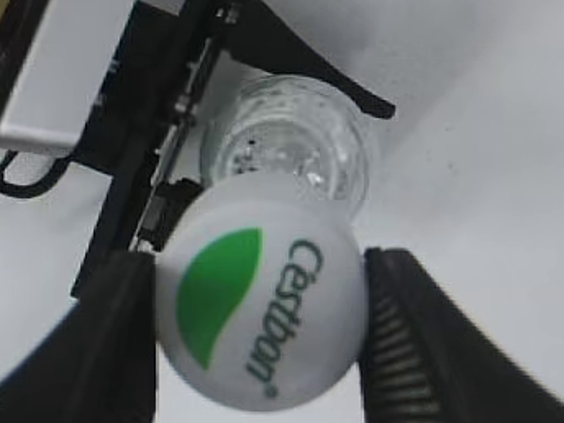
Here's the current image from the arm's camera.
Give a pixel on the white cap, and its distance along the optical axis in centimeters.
<259, 294>, 11.0cm
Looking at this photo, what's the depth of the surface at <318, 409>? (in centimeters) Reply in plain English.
I'd say 37.7cm.
